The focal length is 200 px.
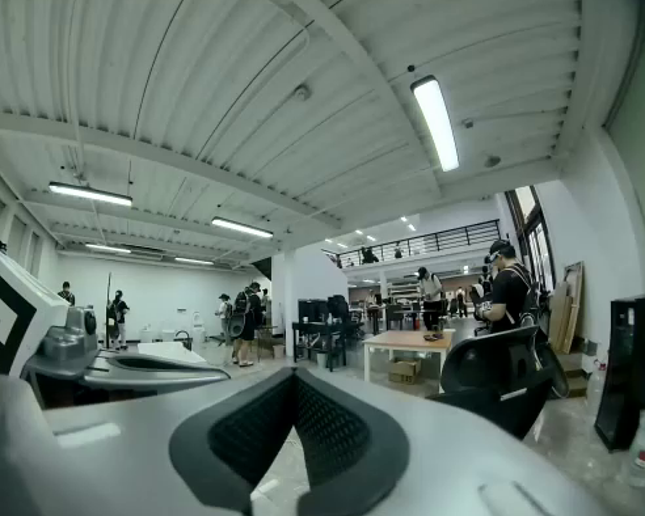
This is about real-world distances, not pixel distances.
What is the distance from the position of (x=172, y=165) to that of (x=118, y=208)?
218.9cm

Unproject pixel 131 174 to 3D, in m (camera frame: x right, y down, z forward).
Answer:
(-2.570, -1.210, 1.905)

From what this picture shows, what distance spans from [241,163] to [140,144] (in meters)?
1.19

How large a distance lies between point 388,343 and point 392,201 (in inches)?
94.13

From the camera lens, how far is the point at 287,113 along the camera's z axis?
5.315 ft

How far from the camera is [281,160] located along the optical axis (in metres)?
2.27

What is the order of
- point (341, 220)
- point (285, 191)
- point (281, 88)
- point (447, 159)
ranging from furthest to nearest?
1. point (341, 220)
2. point (285, 191)
3. point (447, 159)
4. point (281, 88)

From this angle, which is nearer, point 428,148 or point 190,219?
point 428,148

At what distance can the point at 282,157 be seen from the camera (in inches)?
87.70

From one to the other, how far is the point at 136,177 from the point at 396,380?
4954mm

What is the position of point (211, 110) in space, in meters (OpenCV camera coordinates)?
(-0.973, -1.384, 1.428)

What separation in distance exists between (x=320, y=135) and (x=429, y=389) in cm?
353.8

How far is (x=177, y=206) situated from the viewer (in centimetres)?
294.7

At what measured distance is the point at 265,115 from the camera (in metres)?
1.62

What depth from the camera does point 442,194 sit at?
2988mm

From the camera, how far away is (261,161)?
2247 mm

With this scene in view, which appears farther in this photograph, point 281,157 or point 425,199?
point 425,199

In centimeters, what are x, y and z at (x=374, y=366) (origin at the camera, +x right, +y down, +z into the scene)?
(101.2, 201.6, 340.4)

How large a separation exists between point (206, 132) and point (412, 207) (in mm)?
3190

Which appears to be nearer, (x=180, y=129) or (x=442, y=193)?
(x=180, y=129)

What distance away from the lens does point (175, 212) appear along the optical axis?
3.15 meters

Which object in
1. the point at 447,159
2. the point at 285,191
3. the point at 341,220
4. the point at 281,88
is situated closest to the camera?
the point at 281,88

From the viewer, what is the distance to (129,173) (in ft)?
6.14
